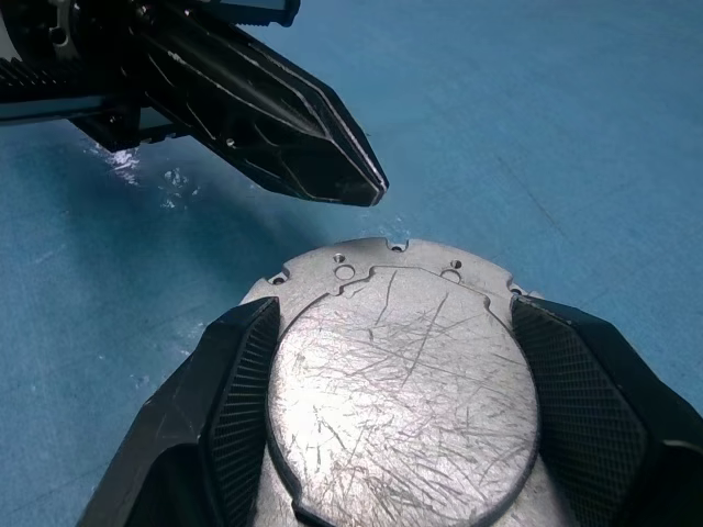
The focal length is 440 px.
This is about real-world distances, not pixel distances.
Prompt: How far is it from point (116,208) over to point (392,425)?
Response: roughly 160 millimeters

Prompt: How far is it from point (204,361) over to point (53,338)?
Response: roughly 105 millimeters

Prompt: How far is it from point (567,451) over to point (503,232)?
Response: roughly 133 millimeters

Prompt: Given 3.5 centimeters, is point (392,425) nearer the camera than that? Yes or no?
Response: no

